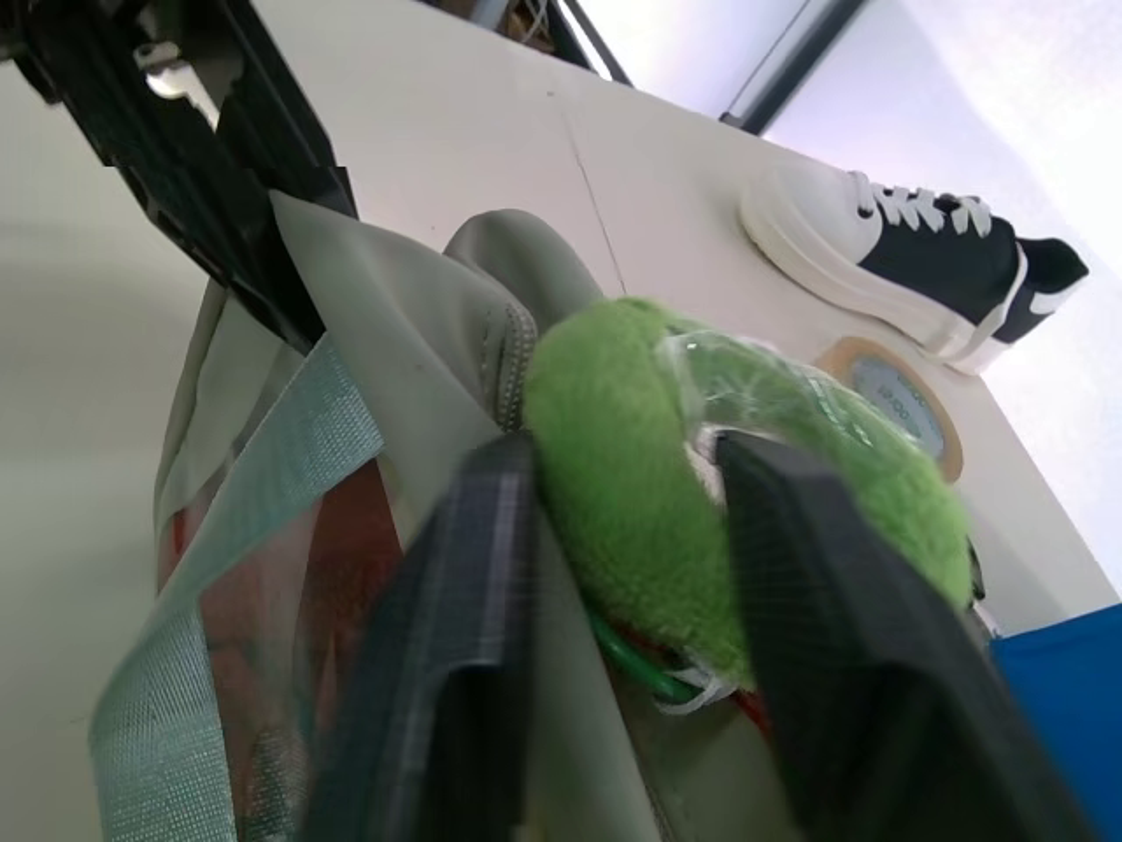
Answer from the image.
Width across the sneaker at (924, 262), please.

100 millimeters

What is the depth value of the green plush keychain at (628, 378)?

96 millimeters

